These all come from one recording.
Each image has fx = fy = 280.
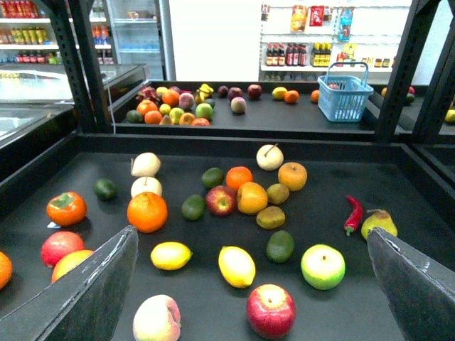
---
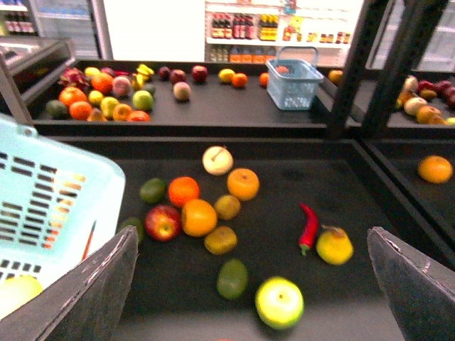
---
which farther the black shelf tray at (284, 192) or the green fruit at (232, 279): The black shelf tray.
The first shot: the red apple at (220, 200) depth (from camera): 72.6 cm.
